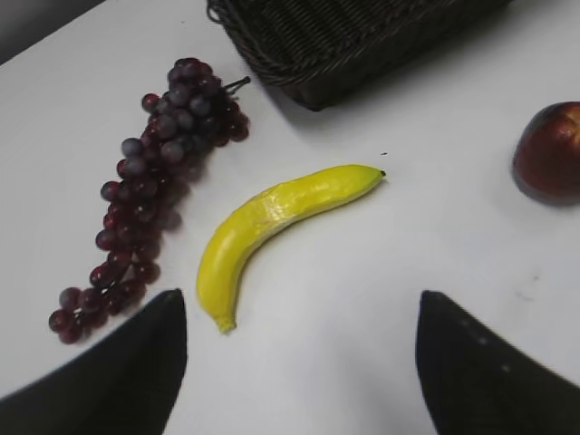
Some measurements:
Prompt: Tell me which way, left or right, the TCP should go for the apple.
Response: right

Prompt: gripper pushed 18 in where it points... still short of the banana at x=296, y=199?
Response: nope

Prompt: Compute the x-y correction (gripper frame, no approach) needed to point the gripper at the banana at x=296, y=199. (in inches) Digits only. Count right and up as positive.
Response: 0.1, -2.1

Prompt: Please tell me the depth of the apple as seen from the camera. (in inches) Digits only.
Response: 12.5

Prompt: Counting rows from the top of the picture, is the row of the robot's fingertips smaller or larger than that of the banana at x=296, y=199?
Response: larger

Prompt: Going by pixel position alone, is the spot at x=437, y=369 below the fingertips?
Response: yep

